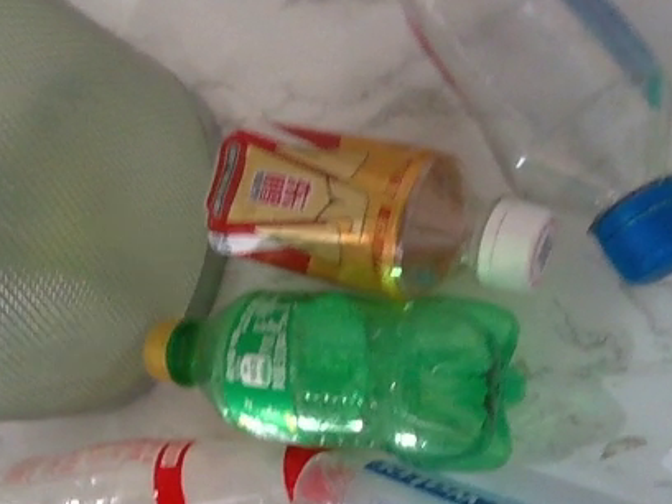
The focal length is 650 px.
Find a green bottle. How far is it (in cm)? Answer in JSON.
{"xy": [331, 369], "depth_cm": 22.8}
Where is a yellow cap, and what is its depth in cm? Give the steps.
Position in the image: (155, 350)
Opposite edges: (155, 378), (163, 321)
Span in pixels = sqrt((163 - 155)^2 + (378 - 321)^2) = 58 px
Actual span ≈ 2.6 cm
Distance = focal length * actual span / span in pixels = 650 * 2.6 / 58 = 29.1 cm
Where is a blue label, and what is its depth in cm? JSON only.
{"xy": [587, 0], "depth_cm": 20.3}
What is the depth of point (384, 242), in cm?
22.5
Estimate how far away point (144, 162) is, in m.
0.282
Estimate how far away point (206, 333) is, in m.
0.271
